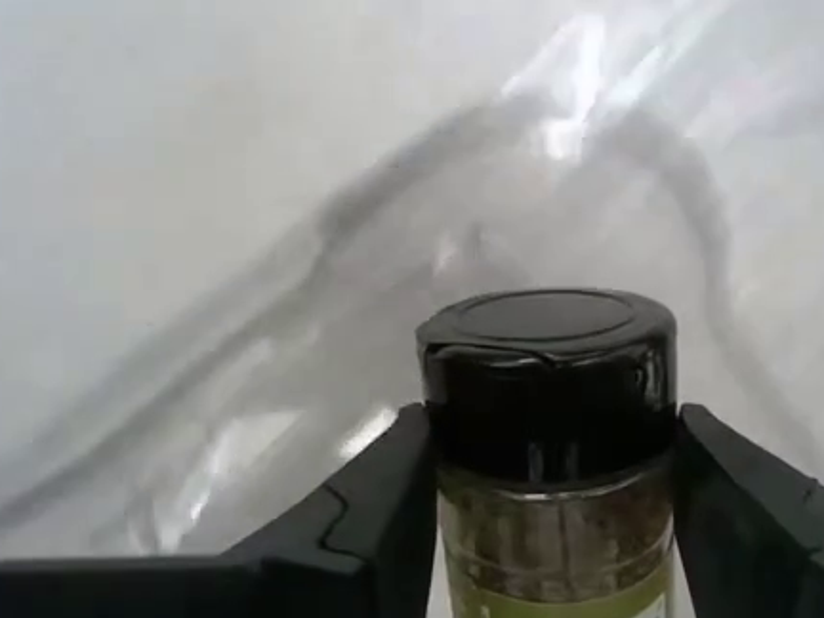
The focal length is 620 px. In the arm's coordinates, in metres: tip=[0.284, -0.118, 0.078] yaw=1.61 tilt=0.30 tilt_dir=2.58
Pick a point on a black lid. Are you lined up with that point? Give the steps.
Black lid: at (548, 357)
Spot straight below the gripper: (551, 441)
Error right in the picture ≈ -0.006 m
Error up in the picture ≈ 0.018 m
Picture right, in the arm's axes = (cos(yaw), sin(yaw)) = (cos(1.61), sin(1.61)) = (-0.039, 0.999)
Picture up, in the arm's axes = (-sin(yaw), cos(yaw)) = (-0.999, -0.039)
Move = error right × picture right + error up × picture up = -0.006 × (-0.039, 0.999) + 0.018 × (-0.999, -0.039) = (-0.018, -0.007) m
Target = tip + move = (0.284, -0.118) + (-0.018, -0.007) = (0.266, -0.125) m
Distance to move = √((-0.018)² + (-0.007)²) = 0.019 m
Lined up (within 0.02 m)? 0.019 < 0.02, so yes
